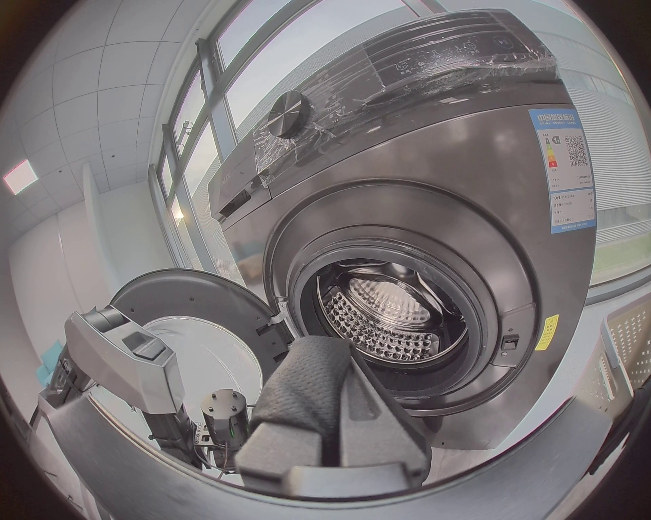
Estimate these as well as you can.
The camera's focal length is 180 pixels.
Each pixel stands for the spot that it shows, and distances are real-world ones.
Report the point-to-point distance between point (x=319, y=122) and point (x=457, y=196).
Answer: 0.154 meters
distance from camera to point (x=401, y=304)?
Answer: 0.523 meters
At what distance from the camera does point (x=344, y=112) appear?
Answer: 0.139 meters
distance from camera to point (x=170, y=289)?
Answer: 0.243 meters
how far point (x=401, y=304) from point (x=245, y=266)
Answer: 0.461 meters
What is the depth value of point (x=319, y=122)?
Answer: 0.156 meters
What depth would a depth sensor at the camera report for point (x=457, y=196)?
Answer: 0.128 meters
